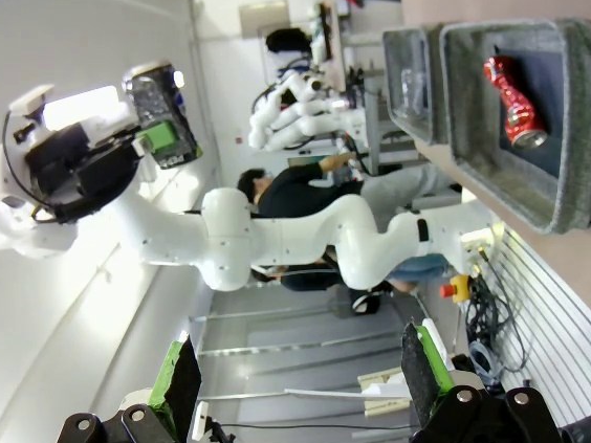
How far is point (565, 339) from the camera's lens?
0.57 metres

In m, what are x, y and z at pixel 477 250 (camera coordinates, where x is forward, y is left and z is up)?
(0.880, -0.453, -0.069)

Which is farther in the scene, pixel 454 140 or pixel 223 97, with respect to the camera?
pixel 223 97

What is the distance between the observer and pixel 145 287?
300.1cm

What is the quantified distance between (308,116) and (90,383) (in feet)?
7.04

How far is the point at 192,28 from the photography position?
16.360ft

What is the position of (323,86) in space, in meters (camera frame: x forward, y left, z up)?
(2.262, -0.173, 0.834)

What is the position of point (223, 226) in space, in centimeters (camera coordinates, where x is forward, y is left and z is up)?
(77.8, 14.7, -1.0)

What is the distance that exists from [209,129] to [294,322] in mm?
3039

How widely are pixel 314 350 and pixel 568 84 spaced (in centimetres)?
387.6

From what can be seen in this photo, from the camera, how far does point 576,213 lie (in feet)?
1.05

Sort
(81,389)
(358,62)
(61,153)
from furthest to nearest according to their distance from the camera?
(358,62), (81,389), (61,153)

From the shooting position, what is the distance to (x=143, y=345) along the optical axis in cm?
276.1

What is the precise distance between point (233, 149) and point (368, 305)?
3049 millimetres

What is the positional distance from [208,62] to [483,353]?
538.3cm

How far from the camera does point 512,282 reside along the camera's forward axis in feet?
2.55

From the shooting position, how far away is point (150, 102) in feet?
1.17

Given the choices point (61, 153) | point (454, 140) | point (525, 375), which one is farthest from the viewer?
point (525, 375)

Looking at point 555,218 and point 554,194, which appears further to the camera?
point 554,194

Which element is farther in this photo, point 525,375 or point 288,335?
point 288,335

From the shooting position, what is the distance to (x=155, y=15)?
12.199 feet

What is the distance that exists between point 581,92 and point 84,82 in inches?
113.92

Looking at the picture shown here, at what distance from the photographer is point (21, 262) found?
1619 millimetres
